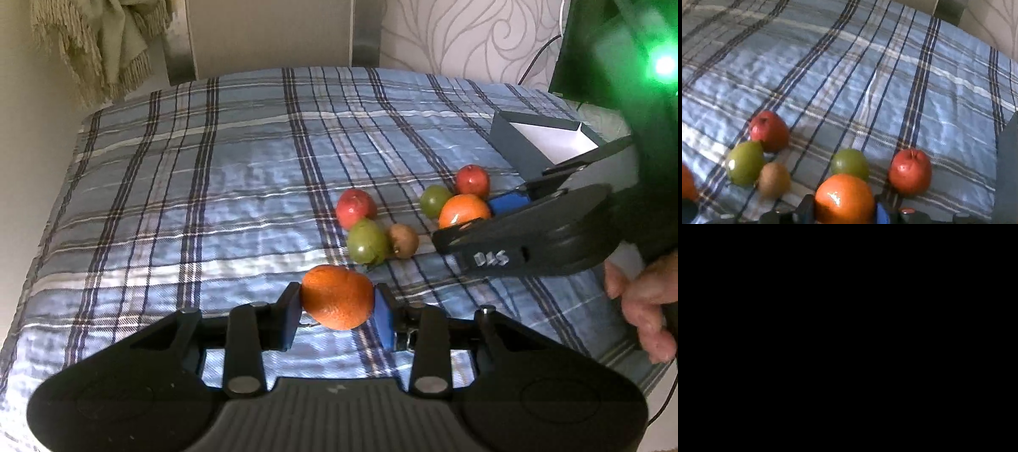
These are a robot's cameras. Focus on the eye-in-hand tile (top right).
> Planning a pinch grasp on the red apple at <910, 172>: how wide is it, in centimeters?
3 centimeters
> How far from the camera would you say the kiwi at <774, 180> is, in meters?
0.16 meters
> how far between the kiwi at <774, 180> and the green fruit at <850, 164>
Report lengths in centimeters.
5 centimeters
